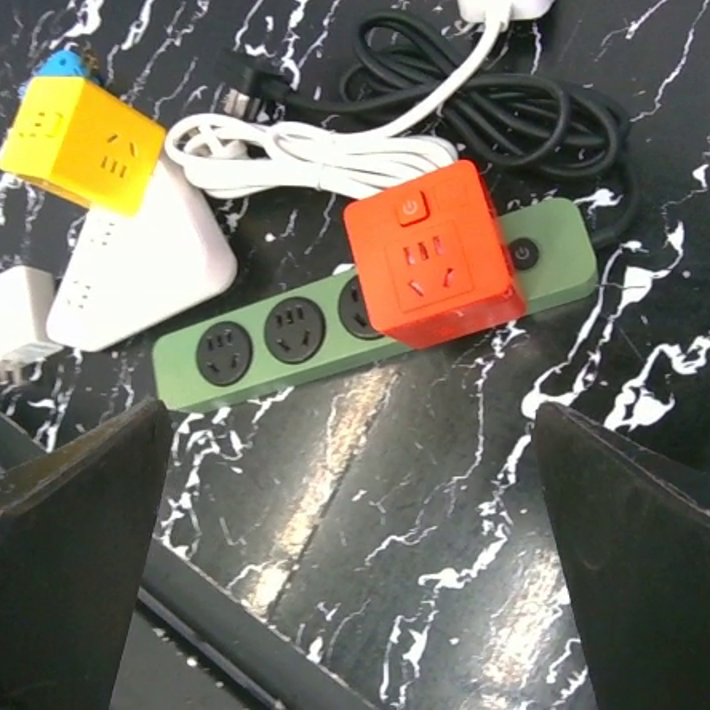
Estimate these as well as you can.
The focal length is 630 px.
Operator: If the green strip and the red cube socket were swept rightward together in the camera's view, which of the red cube socket or the green strip would be at the back, liable to be bumped from behind?
Robot: the green strip
Operator: To push the red cube socket toward the green strip, which side of the red cube socket does my hand go on, right or left, from the camera's view?
Robot: right
